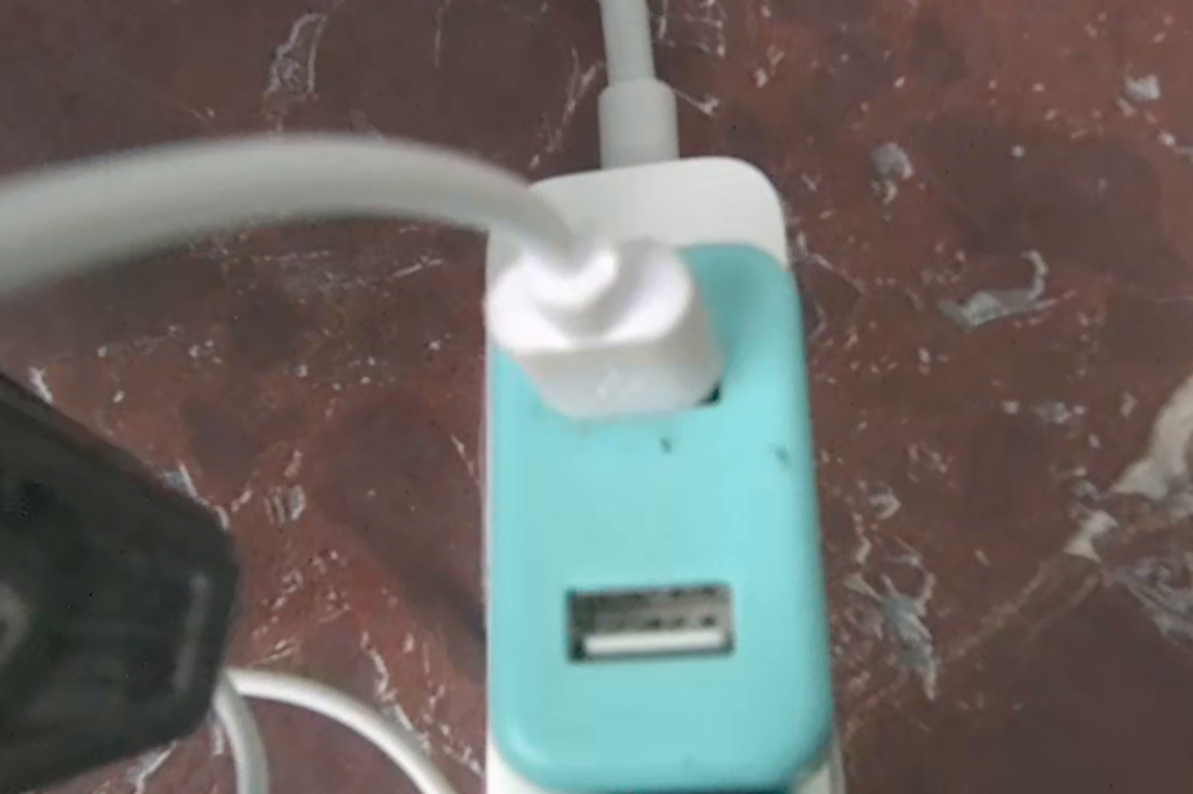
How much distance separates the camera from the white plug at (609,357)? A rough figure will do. Maybe 3in.
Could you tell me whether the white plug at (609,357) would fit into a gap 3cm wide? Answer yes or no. Yes
